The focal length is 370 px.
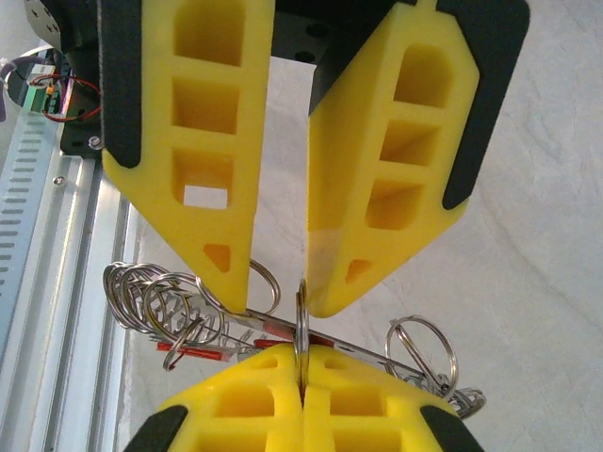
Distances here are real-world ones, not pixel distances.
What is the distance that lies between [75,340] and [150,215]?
0.290 m

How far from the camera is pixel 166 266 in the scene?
0.327 m

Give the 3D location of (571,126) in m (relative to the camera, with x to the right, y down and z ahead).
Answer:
(0.343, -0.126, 0.458)

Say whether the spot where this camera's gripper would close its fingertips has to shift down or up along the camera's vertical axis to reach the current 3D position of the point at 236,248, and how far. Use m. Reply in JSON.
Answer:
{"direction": "up", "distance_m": 0.031}

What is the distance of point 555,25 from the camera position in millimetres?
539

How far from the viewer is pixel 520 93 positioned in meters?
0.471

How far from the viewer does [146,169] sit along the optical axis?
0.204 ft

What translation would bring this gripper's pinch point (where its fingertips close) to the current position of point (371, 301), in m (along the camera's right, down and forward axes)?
(0.066, 0.032, 0.243)

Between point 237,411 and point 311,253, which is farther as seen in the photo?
point 311,253

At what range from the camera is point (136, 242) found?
33.3cm

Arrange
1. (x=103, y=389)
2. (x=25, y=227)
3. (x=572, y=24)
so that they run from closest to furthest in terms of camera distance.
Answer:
(x=103, y=389), (x=25, y=227), (x=572, y=24)

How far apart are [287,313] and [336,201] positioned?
0.259 m

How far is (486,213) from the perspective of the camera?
1.279 ft

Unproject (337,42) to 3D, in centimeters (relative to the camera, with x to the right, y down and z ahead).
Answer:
(1.0, -4.7, 9.4)

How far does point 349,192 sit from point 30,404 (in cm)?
32.1

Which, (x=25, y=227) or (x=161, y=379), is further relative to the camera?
(x=25, y=227)

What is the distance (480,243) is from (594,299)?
0.404ft

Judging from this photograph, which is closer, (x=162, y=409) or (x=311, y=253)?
(x=162, y=409)

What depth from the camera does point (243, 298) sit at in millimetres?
74

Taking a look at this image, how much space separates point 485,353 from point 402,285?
0.304 ft

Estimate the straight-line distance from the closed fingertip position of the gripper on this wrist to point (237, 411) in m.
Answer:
0.024

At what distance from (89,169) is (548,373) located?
0.467 m

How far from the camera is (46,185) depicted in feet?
1.128

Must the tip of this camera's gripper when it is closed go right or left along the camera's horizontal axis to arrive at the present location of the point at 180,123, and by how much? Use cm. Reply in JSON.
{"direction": "left", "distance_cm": 2.2}

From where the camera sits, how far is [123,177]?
0.062 metres

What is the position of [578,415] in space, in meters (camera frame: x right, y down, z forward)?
(0.241, 0.162, 0.316)

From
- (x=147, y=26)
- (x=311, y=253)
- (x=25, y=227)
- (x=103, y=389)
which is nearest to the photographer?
(x=147, y=26)
